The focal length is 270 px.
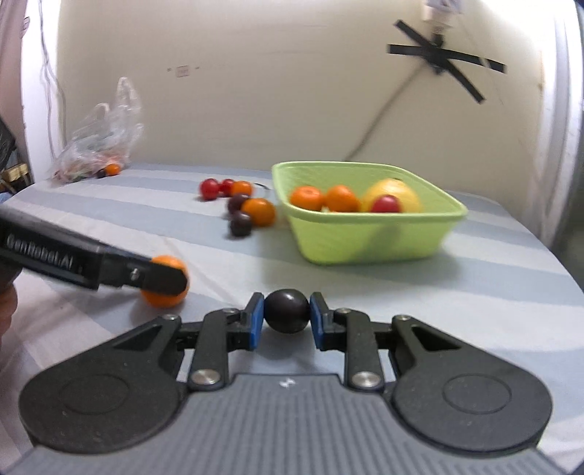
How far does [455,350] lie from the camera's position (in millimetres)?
61

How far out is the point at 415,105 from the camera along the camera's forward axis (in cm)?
39.2

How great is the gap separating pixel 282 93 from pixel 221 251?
0.347m

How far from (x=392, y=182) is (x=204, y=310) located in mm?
188

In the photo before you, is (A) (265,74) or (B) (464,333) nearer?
(B) (464,333)

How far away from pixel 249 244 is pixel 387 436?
0.220m

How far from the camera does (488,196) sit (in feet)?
1.366

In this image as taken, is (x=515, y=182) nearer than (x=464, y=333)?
No

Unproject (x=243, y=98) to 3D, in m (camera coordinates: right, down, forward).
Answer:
(-0.078, -0.260, 0.470)

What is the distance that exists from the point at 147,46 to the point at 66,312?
1.944ft

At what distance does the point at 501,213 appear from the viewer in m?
0.354

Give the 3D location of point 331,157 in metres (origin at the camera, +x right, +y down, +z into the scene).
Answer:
(0.086, -0.141, 0.481)

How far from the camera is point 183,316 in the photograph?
168 millimetres

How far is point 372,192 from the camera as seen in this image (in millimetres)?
232

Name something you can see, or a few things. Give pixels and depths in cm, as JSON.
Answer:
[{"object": "dark plum", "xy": [287, 316], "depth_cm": 12.6}]

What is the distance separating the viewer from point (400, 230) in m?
0.196

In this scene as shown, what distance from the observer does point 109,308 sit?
0.549ft

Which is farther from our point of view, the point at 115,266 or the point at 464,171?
the point at 464,171
